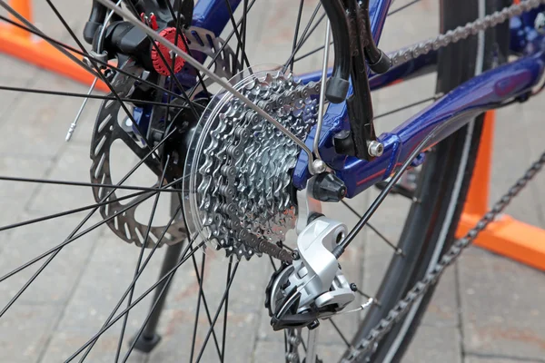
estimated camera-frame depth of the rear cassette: 72 cm.
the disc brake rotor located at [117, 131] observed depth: 76 cm.
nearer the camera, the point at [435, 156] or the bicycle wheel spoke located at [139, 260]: The bicycle wheel spoke located at [139, 260].
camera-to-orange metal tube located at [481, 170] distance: 111 cm.
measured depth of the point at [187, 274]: 112 cm.
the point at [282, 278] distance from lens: 73 cm.
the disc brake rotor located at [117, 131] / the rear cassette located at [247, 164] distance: 10 cm.
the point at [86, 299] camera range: 108 cm.
